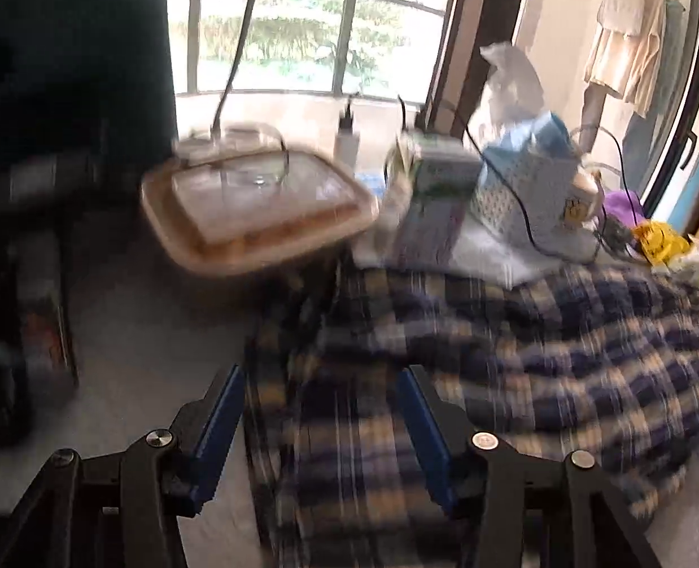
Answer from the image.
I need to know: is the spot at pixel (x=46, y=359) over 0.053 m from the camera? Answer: Yes
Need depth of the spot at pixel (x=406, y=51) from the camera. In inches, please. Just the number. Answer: 64.1
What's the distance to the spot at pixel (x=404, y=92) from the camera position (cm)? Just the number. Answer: 184.0
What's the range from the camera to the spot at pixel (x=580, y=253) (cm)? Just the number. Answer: 38.5
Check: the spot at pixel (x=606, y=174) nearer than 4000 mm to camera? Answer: Yes
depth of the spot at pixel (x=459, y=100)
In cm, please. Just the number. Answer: 36.8
